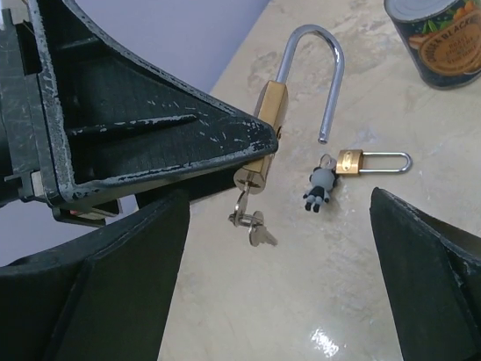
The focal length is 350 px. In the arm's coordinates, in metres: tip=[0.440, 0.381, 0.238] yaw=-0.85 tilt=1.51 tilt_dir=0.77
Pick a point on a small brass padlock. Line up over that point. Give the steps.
Small brass padlock: pixel (351, 158)
Spot straight below the gripper: (428, 296)
Error right in the picture ≈ -0.042 m
Error up in the picture ≈ 0.146 m
Picture right, in the arm's axes = (cos(yaw), sin(yaw)) = (cos(-0.85), sin(-0.85)) = (0.660, -0.751)
Picture up, in the arm's axes = (-sin(yaw), cos(yaw)) = (0.751, 0.660)
Move = error right · picture right + error up · picture up = -0.042 · (0.660, -0.751) + 0.146 · (0.751, 0.660) = (0.082, 0.128) m
Target = tip + move = (0.440, 0.381) + (0.082, 0.128) = (0.522, 0.509) m
Length of the move = √(0.082² + 0.128²) = 0.152 m
Lined up before the move (within 0.02 m)? 0.152 ≥ 0.02, so no
